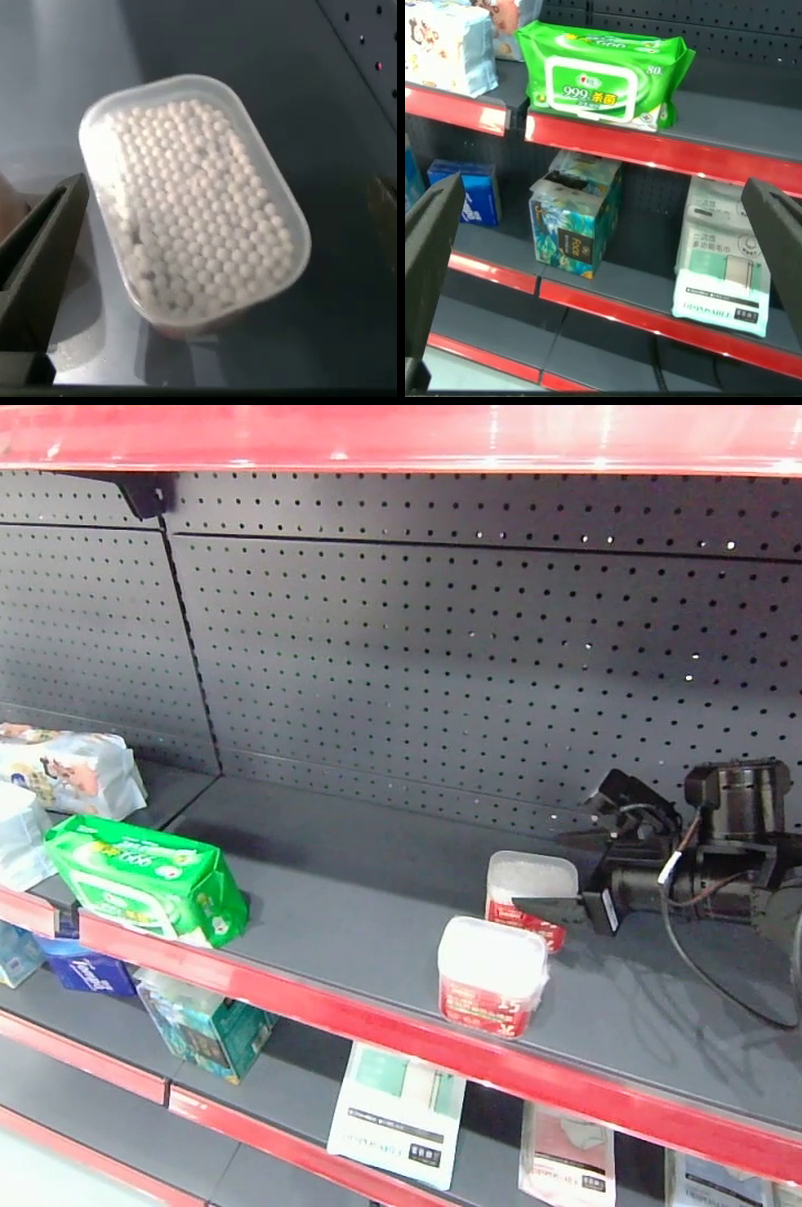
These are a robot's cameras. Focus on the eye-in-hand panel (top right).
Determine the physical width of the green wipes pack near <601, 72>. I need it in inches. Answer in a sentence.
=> Edge to edge, the green wipes pack near <601, 72> spans 4.3 inches.
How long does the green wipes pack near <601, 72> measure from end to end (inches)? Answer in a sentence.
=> End to end, the green wipes pack near <601, 72> spans about 7.4 inches.
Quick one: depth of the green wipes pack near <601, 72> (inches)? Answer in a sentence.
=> Looking through the camera, the green wipes pack near <601, 72> is about 16.5 inches away.
